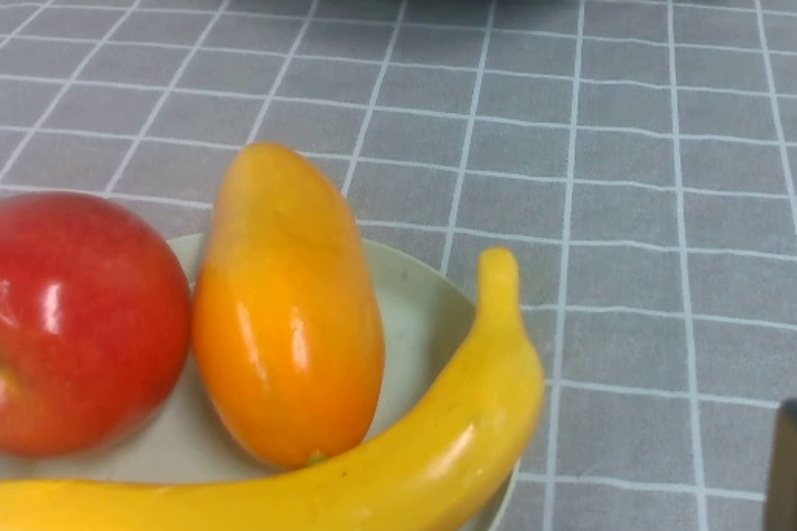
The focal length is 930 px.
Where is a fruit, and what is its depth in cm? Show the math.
Location: (95, 289)
Edge pixels: (95, 197), (95, 444)
Span in pixels = 444 - 197 = 247 px
Physical span ≈ 7.8 cm
Distance = focal length * physical span / span in pixels = 930 * 7.8 / 247 = 29.4 cm
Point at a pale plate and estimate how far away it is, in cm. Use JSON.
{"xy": [184, 447], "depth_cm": 31.5}
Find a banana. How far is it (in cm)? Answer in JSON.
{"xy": [327, 528], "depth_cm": 25.7}
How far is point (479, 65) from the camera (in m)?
0.505
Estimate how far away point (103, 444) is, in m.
0.291
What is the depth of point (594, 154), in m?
0.451
